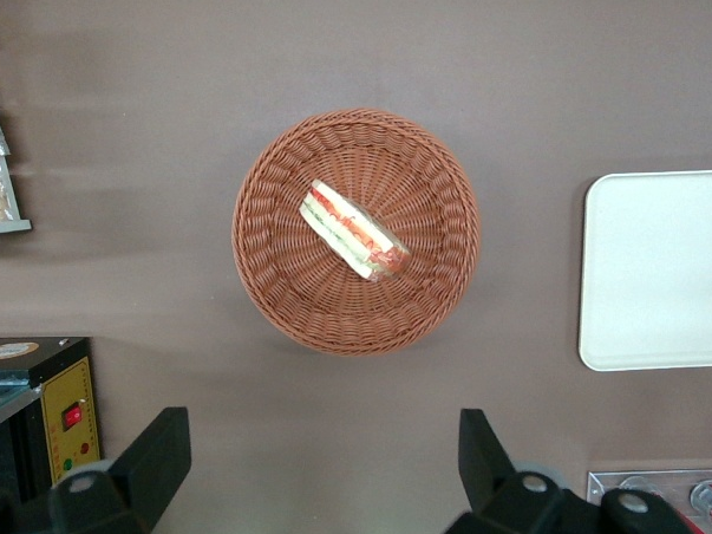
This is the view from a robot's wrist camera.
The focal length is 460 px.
### Is the spot at <496, 364> nearer than 10in to the camera or not? (Y/N)
N

### I need to know if the basket @ <265, 262> is closer than 10in to the camera. (Y/N)
N

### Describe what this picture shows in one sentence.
A wrapped sandwich lies in a round brown wicker basket on a grey surface, with a pale tray to the right, a black and yellow device at the lower left and black gripper fingers at the bottom.

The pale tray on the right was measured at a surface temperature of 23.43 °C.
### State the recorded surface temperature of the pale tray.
23.43 °C

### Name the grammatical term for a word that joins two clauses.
A conjunction

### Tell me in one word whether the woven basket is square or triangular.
Round

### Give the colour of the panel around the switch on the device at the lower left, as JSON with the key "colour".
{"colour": "yellow"}

